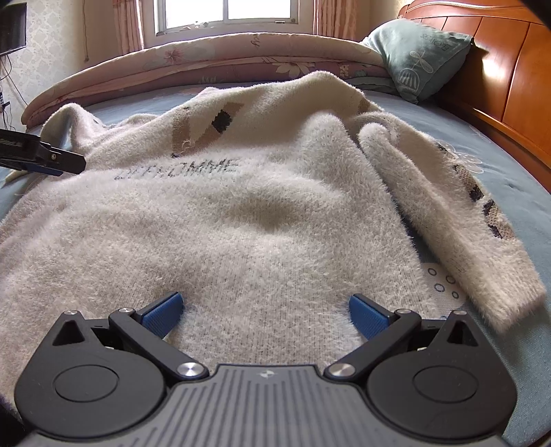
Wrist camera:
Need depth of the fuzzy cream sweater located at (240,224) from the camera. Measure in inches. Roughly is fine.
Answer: Approximately 8 inches.
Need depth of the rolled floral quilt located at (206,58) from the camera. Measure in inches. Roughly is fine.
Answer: Approximately 31 inches.
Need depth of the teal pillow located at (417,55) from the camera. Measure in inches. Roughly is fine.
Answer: Approximately 24 inches.
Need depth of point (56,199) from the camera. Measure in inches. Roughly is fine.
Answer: Approximately 9 inches.
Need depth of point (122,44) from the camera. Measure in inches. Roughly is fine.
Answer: Approximately 67 inches.
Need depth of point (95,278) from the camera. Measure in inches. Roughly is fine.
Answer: Approximately 6 inches.
